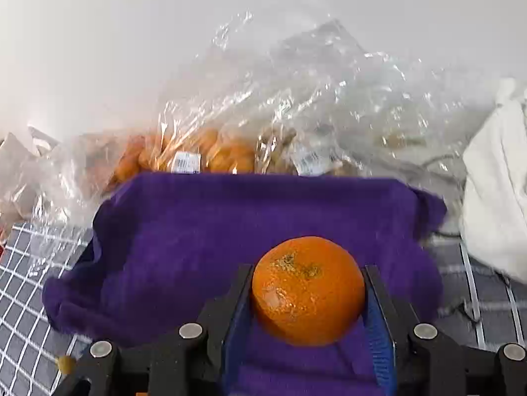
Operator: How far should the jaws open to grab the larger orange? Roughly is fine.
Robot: approx. 4 centimeters
